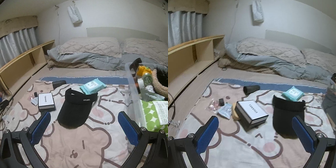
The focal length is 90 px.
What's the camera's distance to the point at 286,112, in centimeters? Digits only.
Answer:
33.9
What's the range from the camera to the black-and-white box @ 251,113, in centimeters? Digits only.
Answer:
32.1
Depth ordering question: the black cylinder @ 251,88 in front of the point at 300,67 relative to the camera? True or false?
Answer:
True
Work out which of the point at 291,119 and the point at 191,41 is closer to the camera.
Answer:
point at 291,119
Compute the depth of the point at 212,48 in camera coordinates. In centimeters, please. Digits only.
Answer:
82.9
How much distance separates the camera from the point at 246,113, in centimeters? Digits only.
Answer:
31.0
